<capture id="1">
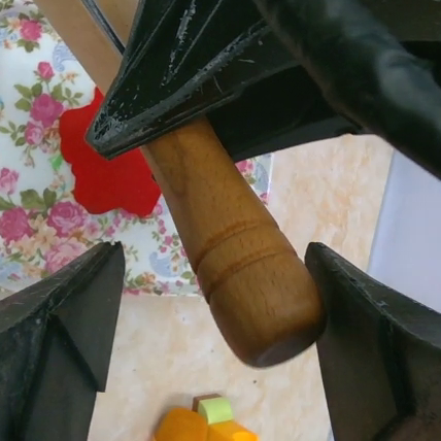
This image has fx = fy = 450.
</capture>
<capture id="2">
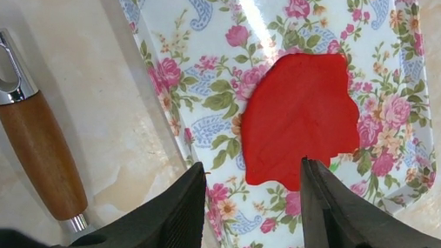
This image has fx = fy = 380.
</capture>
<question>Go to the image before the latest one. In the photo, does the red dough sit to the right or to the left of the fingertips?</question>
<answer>left</answer>
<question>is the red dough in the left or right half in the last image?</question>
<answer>right</answer>
